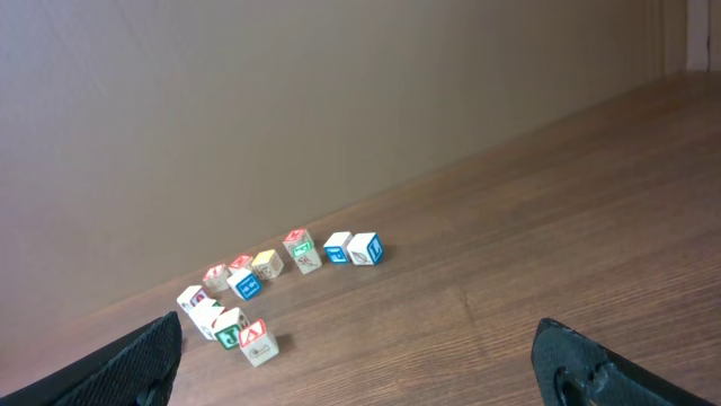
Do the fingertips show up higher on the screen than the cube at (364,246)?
No.
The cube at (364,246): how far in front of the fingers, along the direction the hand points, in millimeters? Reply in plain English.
Only counting the approach direction, the cube at (364,246) is forward of the fingertip plane by 310 mm.
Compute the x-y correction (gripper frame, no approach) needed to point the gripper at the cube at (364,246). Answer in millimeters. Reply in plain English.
The sideways and vertical offset from the gripper's axis to the cube at (364,246) is 7 mm right and 162 mm down.
